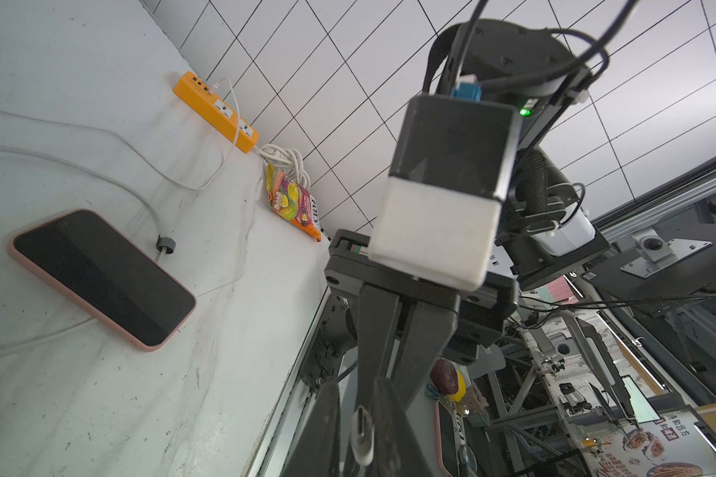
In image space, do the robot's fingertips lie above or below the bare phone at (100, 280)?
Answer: below
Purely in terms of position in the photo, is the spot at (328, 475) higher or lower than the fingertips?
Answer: lower
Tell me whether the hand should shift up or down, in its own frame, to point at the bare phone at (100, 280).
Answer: down
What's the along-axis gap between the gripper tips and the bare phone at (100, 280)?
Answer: 15.8 centimeters
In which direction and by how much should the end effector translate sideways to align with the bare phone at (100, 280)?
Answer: 24.6 centimeters left
